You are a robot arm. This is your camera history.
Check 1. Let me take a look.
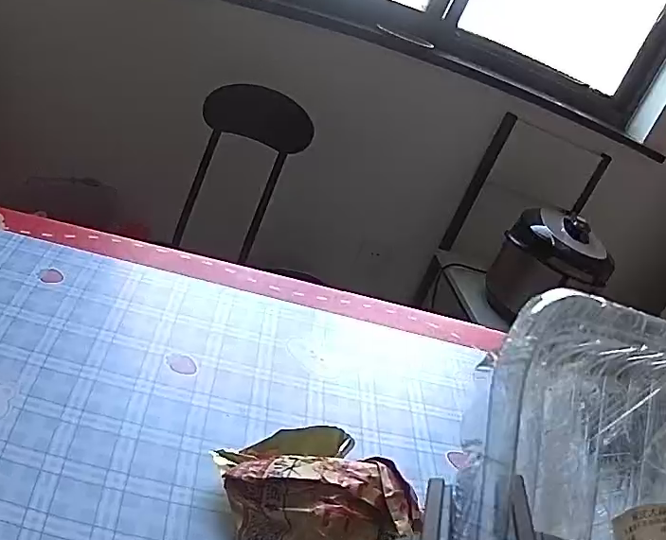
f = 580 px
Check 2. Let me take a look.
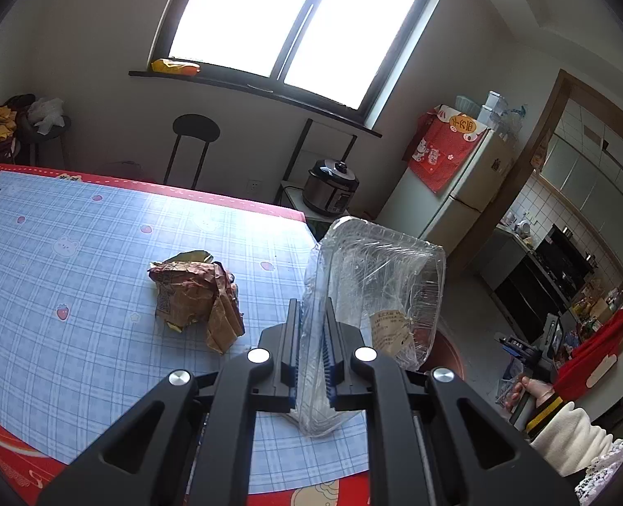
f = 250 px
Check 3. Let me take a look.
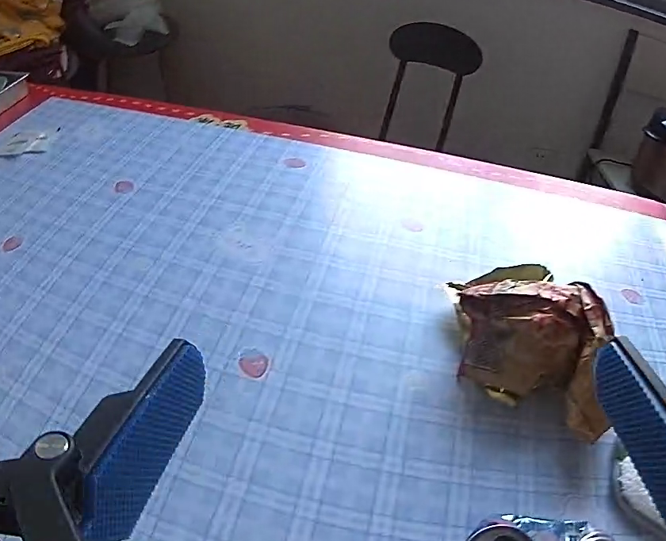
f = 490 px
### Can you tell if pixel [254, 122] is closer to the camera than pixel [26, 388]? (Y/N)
N

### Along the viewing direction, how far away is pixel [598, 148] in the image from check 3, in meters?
approximately 1.43 m

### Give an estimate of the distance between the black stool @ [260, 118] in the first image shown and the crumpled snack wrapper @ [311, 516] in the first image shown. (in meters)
approximately 0.97 m

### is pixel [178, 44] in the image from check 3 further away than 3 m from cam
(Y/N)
N

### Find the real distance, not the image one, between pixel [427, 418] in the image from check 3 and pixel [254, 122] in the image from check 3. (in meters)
approximately 0.52 m

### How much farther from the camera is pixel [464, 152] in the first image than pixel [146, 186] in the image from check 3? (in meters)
0.92 m

